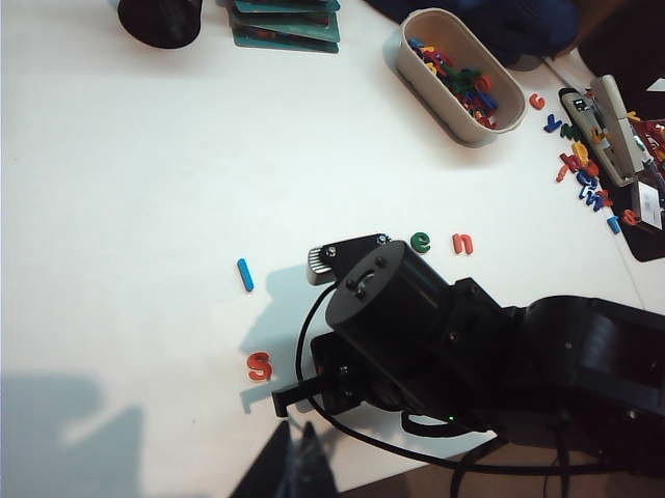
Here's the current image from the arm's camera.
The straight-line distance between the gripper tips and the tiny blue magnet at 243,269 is 35.3 cm.
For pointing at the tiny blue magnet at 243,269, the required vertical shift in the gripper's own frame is down.
